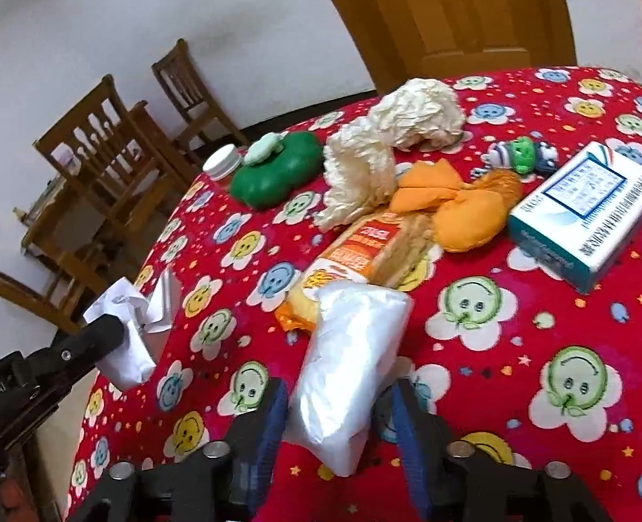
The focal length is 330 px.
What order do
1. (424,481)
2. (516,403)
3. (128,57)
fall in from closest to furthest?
(424,481)
(516,403)
(128,57)

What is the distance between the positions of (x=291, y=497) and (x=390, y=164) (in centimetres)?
16.9

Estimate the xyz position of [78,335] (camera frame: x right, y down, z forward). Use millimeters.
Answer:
(-118, 31, 124)

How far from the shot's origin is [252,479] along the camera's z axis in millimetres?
64

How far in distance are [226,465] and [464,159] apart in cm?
21.3

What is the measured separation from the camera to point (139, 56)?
66.66 inches

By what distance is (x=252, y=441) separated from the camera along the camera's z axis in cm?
7.6

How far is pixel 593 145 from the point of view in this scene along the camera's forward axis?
129mm

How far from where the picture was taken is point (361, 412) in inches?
3.90

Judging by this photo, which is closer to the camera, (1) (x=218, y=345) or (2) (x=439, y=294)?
(2) (x=439, y=294)

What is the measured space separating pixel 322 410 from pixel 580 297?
4.59 inches

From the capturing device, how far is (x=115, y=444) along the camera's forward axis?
0.192 metres

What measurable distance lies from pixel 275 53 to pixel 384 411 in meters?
1.839

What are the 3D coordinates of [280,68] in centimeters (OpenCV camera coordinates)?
(-23.2, -106.2, 157.9)

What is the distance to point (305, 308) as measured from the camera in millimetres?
152

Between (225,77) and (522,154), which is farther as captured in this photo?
(225,77)

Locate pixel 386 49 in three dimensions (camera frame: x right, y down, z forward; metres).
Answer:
(0.299, -1.071, 1.379)

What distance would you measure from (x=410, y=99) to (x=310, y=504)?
0.235 meters

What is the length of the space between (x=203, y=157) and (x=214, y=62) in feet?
2.823

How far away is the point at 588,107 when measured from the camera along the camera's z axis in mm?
178

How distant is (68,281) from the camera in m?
1.152

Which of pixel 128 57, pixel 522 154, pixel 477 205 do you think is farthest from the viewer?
pixel 128 57

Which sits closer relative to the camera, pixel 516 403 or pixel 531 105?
pixel 516 403
